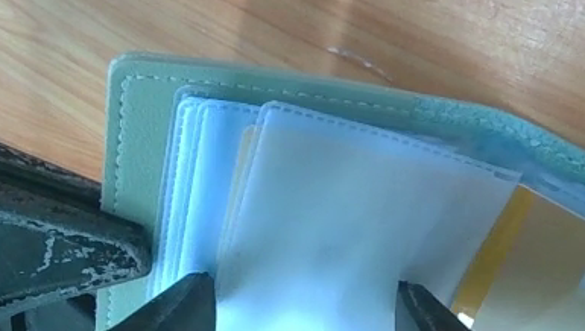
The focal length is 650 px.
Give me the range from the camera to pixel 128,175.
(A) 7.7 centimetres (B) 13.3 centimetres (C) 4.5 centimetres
(B)
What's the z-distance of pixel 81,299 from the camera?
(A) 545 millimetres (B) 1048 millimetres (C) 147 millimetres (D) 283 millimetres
(D)
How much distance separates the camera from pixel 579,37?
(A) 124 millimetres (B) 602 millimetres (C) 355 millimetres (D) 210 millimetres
(A)
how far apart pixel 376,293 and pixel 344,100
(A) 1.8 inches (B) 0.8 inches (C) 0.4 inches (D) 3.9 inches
(A)
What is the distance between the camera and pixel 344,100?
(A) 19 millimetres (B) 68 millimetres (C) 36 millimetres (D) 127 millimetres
(D)
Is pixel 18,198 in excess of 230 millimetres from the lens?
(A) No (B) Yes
(A)
